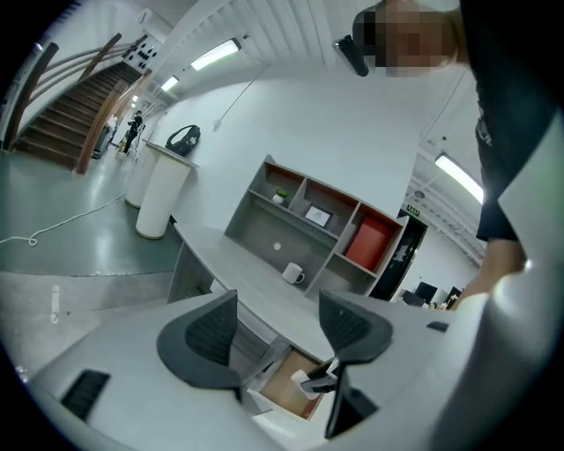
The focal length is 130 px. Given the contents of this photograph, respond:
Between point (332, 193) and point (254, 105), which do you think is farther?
point (254, 105)

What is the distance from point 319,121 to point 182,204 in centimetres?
161.8

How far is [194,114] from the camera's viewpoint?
64.72 inches

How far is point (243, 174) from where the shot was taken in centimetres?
105.7

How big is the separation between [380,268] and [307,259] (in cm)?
41.0

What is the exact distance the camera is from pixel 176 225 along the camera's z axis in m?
0.57

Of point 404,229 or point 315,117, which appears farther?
point 315,117

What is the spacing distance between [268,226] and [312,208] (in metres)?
0.32

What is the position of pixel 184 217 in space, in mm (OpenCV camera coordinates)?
(-1077, -91, 1285)

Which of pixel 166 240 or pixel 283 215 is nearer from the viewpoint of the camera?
pixel 283 215

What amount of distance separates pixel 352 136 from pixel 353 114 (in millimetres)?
254

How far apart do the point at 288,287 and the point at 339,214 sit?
20.12 inches

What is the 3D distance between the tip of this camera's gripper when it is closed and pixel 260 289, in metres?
0.46

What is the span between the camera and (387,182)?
0.68m

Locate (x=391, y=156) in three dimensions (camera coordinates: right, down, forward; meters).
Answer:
(0.735, -0.462, 0.679)

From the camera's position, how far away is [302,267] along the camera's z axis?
2.609 feet

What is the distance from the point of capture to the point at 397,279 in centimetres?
262.6

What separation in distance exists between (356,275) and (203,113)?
2796mm

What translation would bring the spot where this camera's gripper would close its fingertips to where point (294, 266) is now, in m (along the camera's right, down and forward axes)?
(0.065, 0.177, 0.610)

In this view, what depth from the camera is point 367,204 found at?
0.59 m

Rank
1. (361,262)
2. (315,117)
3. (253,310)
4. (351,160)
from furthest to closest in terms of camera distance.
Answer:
(315,117)
(351,160)
(361,262)
(253,310)

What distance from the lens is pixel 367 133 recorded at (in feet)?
2.44

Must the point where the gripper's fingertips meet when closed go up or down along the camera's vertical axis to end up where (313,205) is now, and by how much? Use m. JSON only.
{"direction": "up", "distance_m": 0.175}

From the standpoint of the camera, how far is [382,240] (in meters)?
0.62

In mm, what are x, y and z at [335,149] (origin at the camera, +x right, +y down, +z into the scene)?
(372, -529, 813)

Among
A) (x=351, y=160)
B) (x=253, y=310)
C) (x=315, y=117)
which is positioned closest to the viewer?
(x=253, y=310)

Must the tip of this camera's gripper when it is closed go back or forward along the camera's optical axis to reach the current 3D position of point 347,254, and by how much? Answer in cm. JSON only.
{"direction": "forward", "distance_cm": 56.9}
